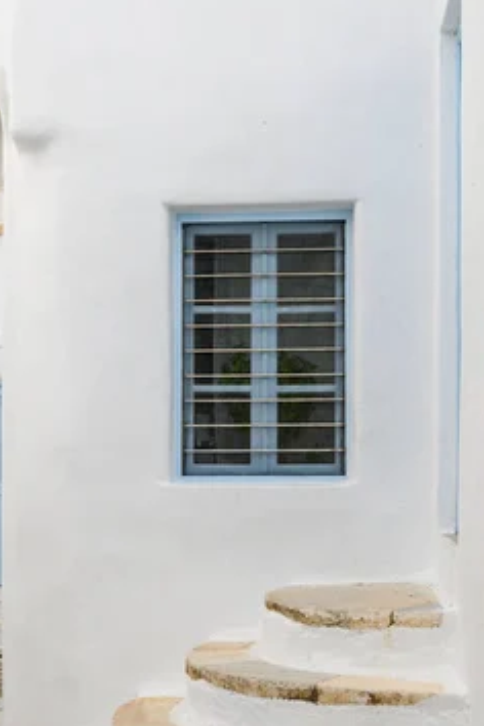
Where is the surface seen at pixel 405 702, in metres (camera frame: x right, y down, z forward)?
(0.63, 1.30, 5.10)

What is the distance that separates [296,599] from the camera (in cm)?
616

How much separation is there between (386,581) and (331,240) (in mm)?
1790

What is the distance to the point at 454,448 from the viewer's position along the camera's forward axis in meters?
6.56

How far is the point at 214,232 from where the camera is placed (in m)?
7.13

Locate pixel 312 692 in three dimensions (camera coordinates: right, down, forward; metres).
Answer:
(0.28, 1.29, 5.21)

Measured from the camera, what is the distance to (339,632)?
5650 mm

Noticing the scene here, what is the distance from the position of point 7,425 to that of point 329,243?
2.08 metres

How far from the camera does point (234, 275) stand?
7113 mm

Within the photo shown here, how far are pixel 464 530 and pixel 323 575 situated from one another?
1.61 meters

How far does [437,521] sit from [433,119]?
79.3 inches

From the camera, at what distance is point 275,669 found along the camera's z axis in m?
5.63

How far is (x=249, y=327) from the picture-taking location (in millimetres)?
7079

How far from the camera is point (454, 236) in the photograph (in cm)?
666

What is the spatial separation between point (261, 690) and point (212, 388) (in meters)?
2.11

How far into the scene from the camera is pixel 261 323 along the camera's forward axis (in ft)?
23.2

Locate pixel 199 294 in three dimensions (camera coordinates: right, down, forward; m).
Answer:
(-0.22, -0.36, 7.10)
